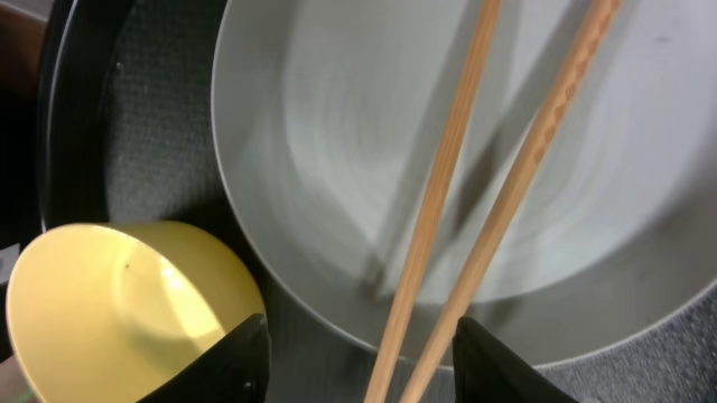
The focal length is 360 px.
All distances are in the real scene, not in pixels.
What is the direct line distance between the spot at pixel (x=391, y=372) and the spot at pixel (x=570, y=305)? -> 7.5 cm
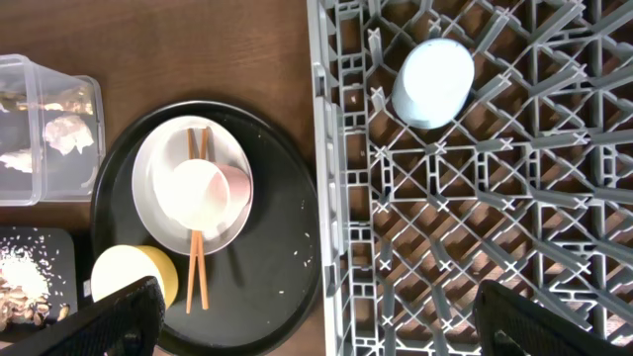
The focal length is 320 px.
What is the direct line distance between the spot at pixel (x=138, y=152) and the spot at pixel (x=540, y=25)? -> 51.2 cm
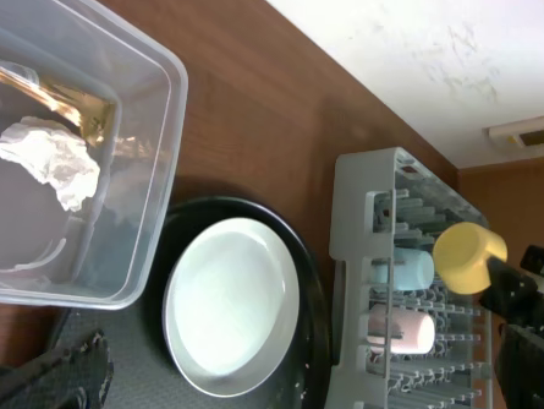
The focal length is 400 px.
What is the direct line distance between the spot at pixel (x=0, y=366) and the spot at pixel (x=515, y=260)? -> 100.9 cm
